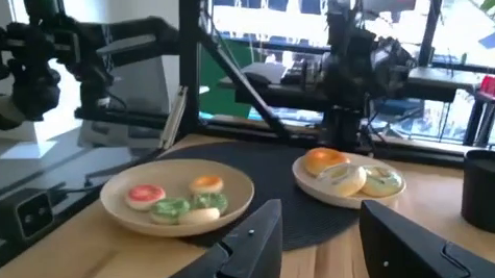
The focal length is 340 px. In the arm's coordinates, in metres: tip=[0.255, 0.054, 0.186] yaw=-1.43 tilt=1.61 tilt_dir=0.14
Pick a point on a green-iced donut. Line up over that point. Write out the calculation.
Green-iced donut: pixel (208, 200)
Spot straight below the gripper: below the image
Gap right in the image ≈ -0.113 m
Gap up in the image ≈ 0.314 m
Image right, in the arm's axes = (cos(yaw), sin(yaw)) = (cos(-1.43), sin(-1.43)) = (0.140, -0.990)
Image up, in the arm's axes = (-sin(yaw), cos(yaw)) = (0.990, 0.140)
Move = gap right × image right + gap up × image up = -0.113 × (0.140, -0.990) + 0.314 × (0.990, 0.140) = (0.295, 0.156) m
Goal = tip + move = (0.255, 0.054) + (0.295, 0.156) = (0.550, 0.210) m
Distance to move = √(0.295² + 0.156²) = 0.334 m
Lined up to begin with (within 0.02 m)? 0.334 ≥ 0.02, so no
